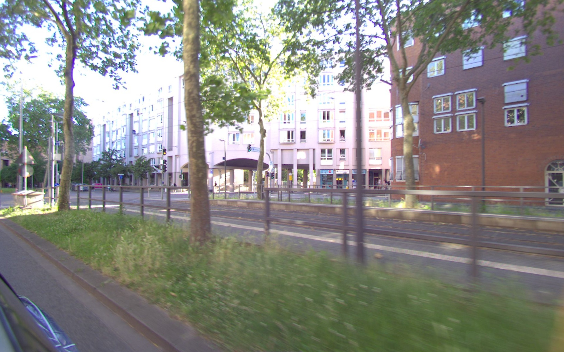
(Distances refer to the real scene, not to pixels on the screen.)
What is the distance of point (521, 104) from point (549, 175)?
5.49 metres

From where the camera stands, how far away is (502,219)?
949cm

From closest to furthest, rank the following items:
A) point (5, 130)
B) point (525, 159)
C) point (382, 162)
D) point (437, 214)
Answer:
point (437, 214) → point (525, 159) → point (382, 162) → point (5, 130)

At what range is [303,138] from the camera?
46.0 metres

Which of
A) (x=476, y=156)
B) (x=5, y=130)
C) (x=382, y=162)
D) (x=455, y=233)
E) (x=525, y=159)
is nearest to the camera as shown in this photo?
(x=455, y=233)

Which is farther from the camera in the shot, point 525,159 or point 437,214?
point 525,159

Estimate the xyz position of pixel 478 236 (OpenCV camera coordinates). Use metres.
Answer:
(5.37, 1.59, 7.85)

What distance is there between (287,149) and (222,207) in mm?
27318

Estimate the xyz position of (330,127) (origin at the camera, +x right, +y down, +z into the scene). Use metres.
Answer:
(7.72, -6.76, 43.01)

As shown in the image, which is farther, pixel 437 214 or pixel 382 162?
pixel 382 162

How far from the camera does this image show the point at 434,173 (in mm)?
25957

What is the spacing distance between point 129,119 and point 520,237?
244 ft

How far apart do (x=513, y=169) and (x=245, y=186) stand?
50910 millimetres

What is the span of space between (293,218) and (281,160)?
33119 mm

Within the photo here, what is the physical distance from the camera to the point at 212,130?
46576mm

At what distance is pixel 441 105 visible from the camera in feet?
95.5

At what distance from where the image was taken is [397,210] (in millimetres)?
11742

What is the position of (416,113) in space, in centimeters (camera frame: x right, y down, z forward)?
(1461, -632, 3079)

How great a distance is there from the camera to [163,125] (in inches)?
2223

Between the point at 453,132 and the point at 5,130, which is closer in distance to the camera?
the point at 453,132

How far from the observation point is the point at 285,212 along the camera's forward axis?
14.5 m

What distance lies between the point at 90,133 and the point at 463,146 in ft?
185

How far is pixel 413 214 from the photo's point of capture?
11252 mm
